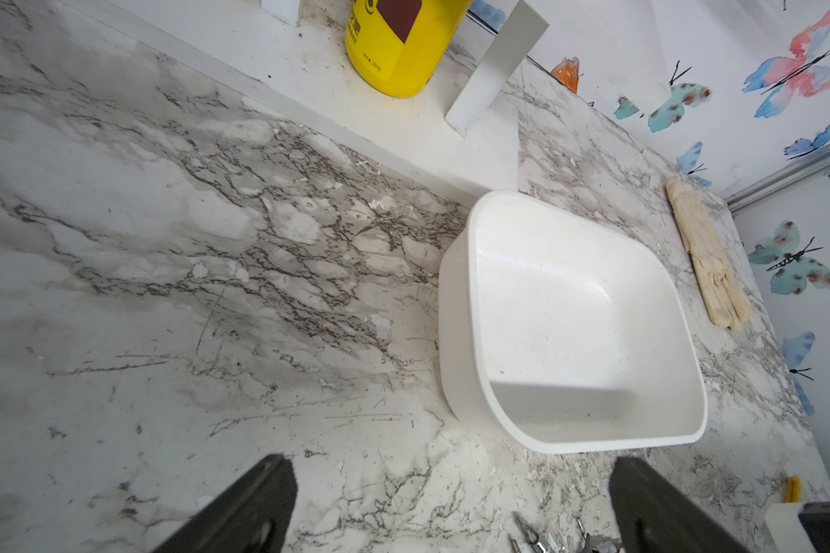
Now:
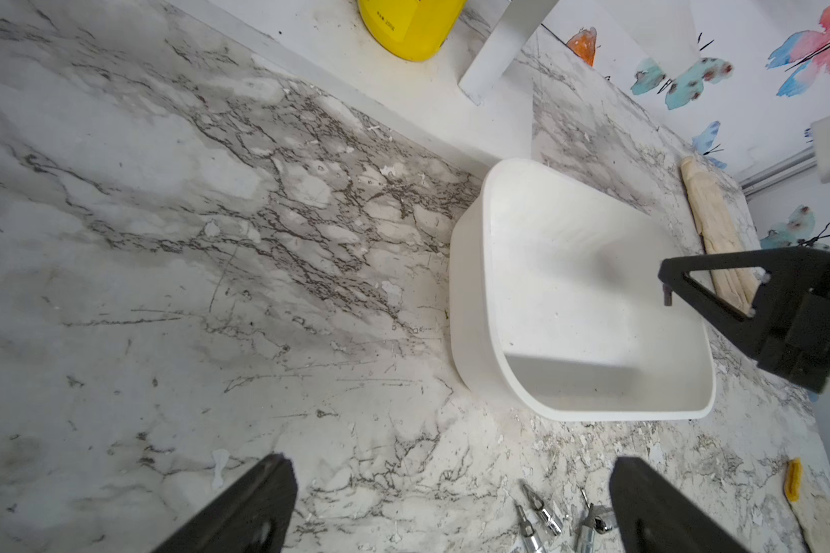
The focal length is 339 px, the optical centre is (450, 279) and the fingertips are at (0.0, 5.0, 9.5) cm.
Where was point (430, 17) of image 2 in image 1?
[414, 58]
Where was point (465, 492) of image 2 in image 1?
[457, 528]
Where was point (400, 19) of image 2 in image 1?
[386, 60]
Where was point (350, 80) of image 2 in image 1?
[338, 119]
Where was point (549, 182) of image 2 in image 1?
[535, 212]
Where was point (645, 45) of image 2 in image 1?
[618, 84]
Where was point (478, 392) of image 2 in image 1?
[469, 423]
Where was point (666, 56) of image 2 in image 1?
[637, 93]
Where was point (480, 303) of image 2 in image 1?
[467, 336]
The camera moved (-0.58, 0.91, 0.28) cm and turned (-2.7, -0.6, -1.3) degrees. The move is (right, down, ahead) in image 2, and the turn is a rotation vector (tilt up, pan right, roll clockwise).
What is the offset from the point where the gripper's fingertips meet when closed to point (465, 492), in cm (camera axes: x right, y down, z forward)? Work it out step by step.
In image 1: (457, 528)
Lens distortion: small
Corrected for the turn = (457, 528) rotated by (2.7, 0.6, 1.3) degrees = (455, 504)
Disparity in y = 504 - 492 = 12 px
Pixels from centre = 504 - 279 = 225 px
Depth = (focal length · move down - pixels from centre · move ahead) / disparity = (339 · 0.91 - 225 · 0.28) / 12 = (308.49 - 63) / 12 = 245.49 / 12 = 20.5 cm
Right of the camera ≈ 0.9 cm
Down from the camera ≈ 12.1 cm
Offset = (right, down, depth) - fingertips = (0.9, 12.1, 20.5) - (0.0, 5.0, 9.5) = (0.9, 7.1, 11.0) cm
Is that point where the fingertips would close? no
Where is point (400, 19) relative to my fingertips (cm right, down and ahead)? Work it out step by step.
In image 1: (386, 60)
Lens distortion: small, but non-square pixels can throw off triangulation
Depth ≈ 24.0 cm
Right of the camera ≈ -3.6 cm
Down from the camera ≈ -17.3 cm
Offset = (right, down, depth) - fingertips = (-3.6, -17.3, 24.0) - (0.0, 5.0, 9.5) = (-3.6, -22.3, 14.5) cm
Is that point where the fingertips would close? no
